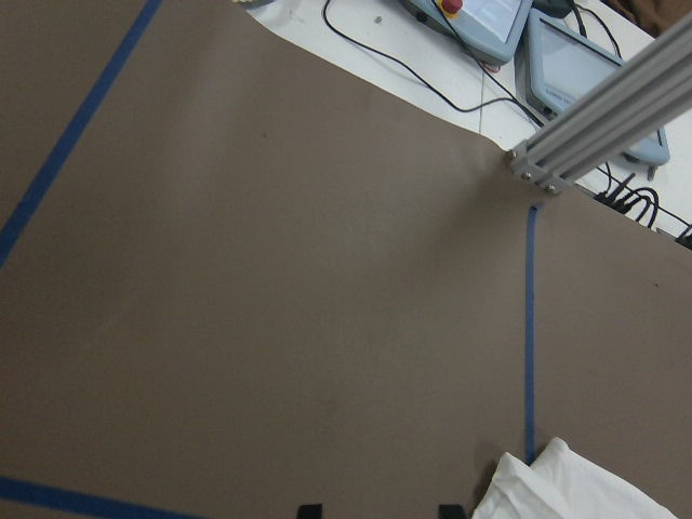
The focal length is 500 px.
Input: Guess how far the spot at pixel (430, 263) is from the lens. I need it in inches.
Output: 16.9 inches
Input: depth from camera for the spot at pixel (149, 187)
I need it in inches.
Output: 13.6 inches
Input: What's the extra depth of the spot at pixel (560, 17) beyond the spot at pixel (662, 504) in inches?
Output: 19.6 inches
Input: I'd like the distance from the camera to the spot at pixel (575, 21). I need it in inches.
Output: 37.7 inches
